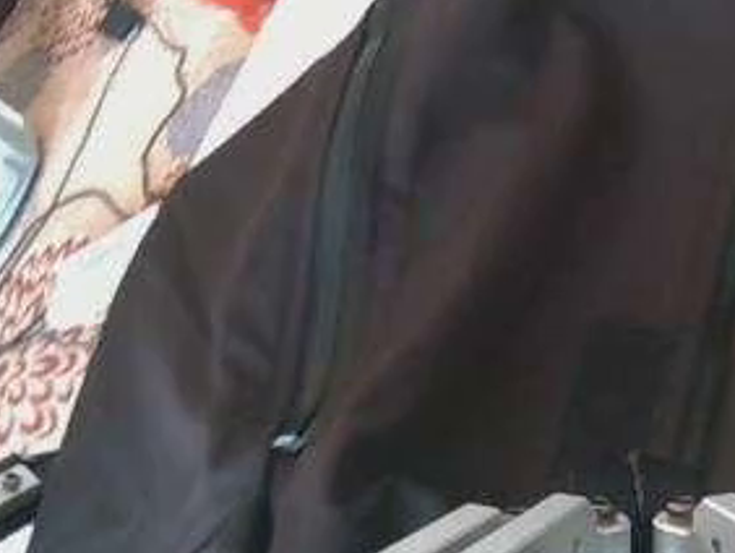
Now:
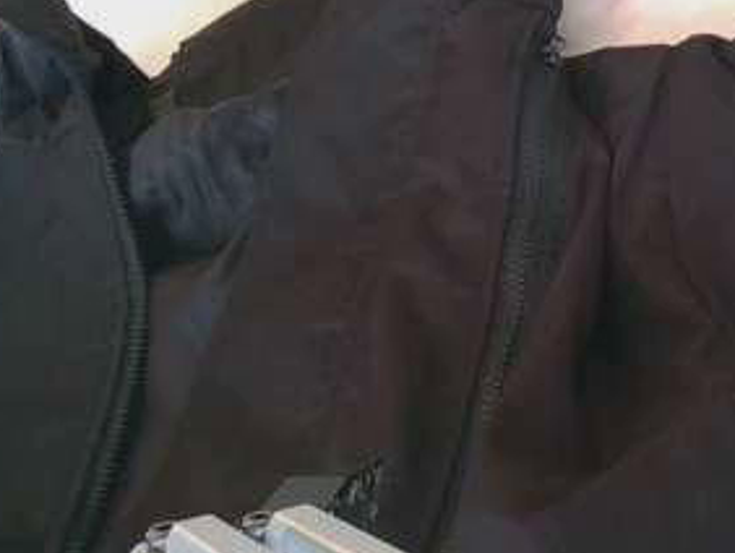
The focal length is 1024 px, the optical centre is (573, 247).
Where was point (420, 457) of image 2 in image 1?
out of view
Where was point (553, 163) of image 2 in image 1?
out of view
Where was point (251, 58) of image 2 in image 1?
out of view
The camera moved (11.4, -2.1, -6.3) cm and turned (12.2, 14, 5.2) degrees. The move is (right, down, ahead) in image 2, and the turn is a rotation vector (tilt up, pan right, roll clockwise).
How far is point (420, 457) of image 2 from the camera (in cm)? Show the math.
Match in image 1: out of view, so can't triangulate
Depth by eye ≈ 33.6 cm
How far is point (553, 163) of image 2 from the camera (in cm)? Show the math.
Match in image 1: out of view, so can't triangulate
Depth by eye ≈ 39.6 cm
